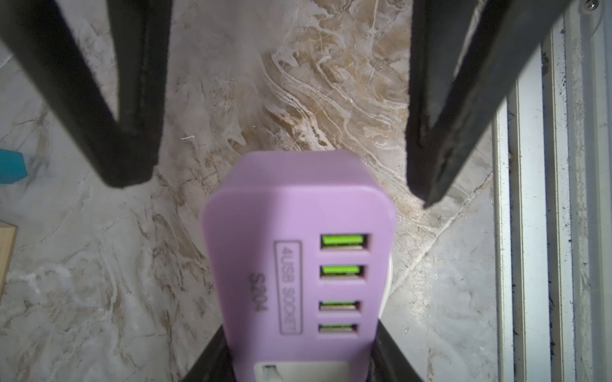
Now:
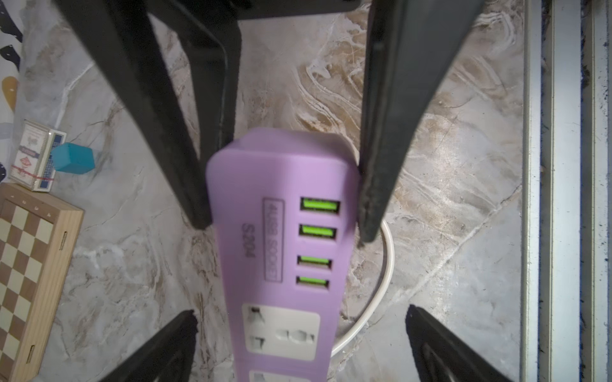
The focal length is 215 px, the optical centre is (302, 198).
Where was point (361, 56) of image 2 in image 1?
[329, 42]
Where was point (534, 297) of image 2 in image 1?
[508, 282]
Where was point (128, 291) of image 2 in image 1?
[80, 316]
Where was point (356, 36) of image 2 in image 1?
[323, 21]
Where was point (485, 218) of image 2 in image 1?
[460, 208]
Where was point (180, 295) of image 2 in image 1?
[142, 315]
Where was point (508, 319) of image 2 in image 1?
[485, 306]
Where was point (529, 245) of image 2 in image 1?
[501, 231]
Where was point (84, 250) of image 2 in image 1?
[20, 274]
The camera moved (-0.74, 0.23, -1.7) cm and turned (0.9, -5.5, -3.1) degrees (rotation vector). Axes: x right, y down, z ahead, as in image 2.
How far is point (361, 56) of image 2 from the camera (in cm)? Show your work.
In image 1: (329, 42)
Lens distortion: small, but non-square pixels can throw off triangulation
Depth by eye: about 23.9 cm
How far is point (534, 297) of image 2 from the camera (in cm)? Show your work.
In image 1: (508, 282)
Lens distortion: small, but non-square pixels can throw off triangulation
Depth by eye: about 19.4 cm
